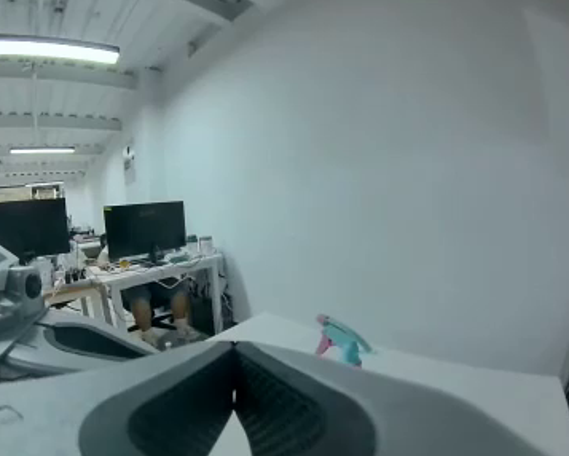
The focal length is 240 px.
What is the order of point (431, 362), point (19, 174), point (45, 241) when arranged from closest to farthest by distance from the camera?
point (431, 362) < point (45, 241) < point (19, 174)

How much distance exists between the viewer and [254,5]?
1369mm

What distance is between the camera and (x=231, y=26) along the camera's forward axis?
152.0cm

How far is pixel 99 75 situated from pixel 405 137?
2.963 metres

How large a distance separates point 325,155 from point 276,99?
19.91 inches

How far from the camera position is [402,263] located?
113.4 centimetres

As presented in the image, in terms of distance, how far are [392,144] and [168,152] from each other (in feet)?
6.897

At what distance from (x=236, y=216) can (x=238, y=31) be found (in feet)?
4.725

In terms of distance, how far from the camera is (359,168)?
3.933 ft

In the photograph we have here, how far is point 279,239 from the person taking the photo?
5.094 ft

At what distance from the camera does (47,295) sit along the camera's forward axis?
83.1 cm

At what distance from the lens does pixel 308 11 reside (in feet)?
3.841

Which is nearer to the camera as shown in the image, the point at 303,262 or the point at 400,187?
the point at 400,187

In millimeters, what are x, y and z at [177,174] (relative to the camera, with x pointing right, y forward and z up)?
(-1035, 2166, 528)

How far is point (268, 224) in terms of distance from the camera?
1588 millimetres

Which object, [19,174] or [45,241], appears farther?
[19,174]

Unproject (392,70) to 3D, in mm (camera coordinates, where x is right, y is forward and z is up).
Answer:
(548, 1018, 738)

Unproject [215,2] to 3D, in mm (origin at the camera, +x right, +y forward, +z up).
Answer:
(-455, 1402, 1777)

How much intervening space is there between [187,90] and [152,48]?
2.153 ft

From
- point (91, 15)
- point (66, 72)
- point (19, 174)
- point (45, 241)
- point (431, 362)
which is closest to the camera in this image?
point (431, 362)

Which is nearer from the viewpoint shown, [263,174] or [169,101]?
[263,174]

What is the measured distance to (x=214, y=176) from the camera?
1844 millimetres

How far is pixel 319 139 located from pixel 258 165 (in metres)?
0.459
